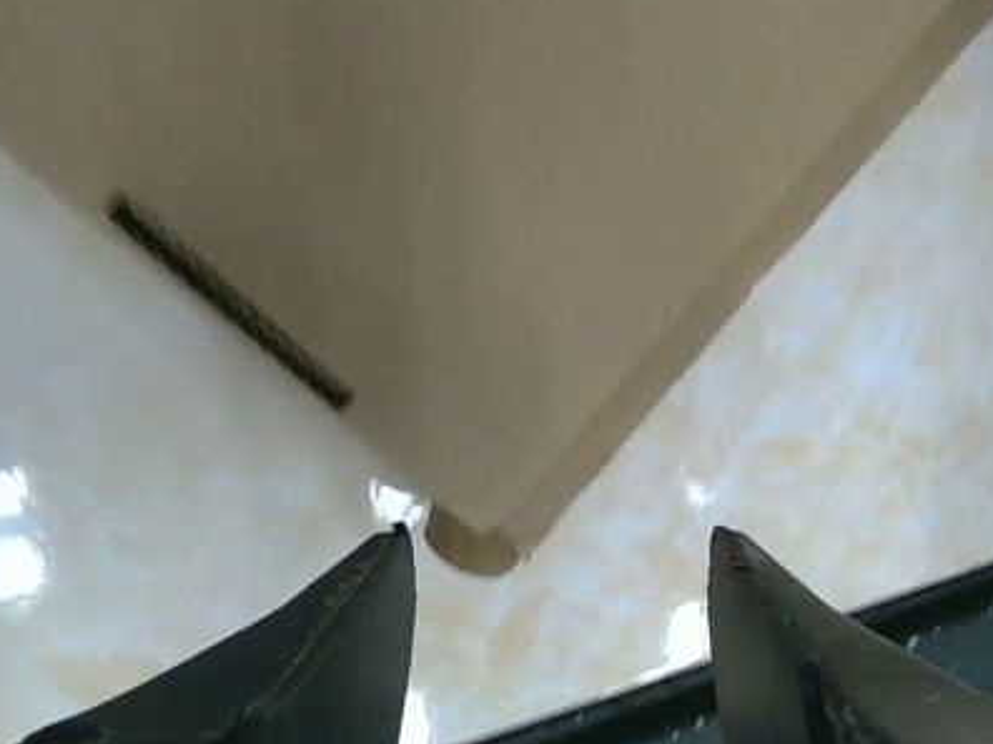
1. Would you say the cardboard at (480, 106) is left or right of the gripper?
left
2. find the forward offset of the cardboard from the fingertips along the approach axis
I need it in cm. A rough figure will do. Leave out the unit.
7
